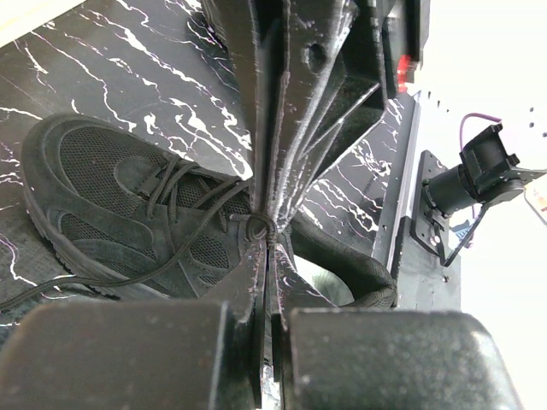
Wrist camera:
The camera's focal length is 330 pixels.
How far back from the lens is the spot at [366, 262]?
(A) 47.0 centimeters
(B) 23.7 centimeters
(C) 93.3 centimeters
(B)
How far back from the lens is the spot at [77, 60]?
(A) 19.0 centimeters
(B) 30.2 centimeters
(B)
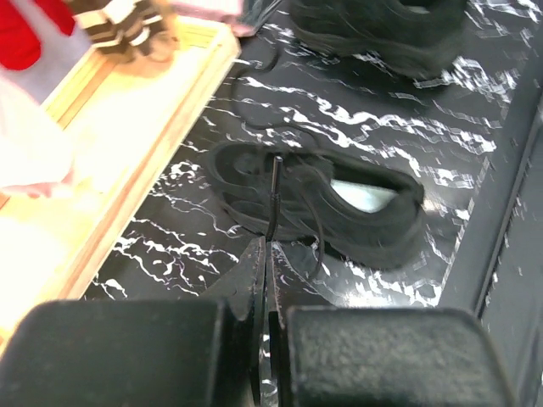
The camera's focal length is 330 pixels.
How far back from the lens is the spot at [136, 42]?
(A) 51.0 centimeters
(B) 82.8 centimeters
(A)
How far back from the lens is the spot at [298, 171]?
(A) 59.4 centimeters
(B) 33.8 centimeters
(B)
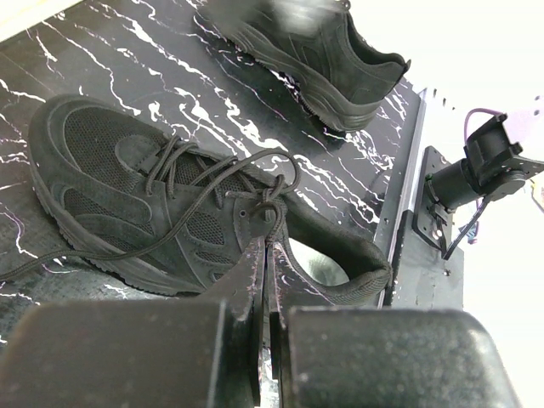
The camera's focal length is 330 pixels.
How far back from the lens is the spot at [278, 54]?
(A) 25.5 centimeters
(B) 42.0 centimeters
(B)
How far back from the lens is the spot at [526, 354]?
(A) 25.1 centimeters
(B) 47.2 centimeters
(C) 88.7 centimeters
(B)
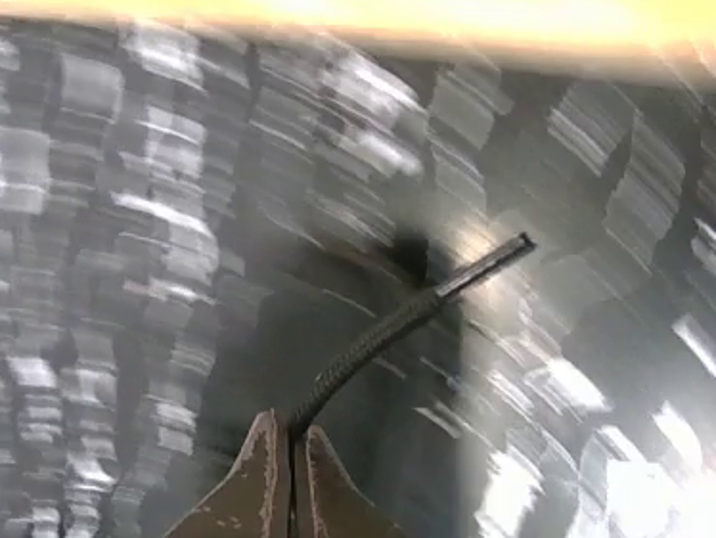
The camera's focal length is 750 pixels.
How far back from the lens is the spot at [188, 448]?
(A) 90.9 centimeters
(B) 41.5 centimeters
(B)
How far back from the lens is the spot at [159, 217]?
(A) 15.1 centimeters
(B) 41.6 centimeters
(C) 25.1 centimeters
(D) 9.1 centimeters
(B)
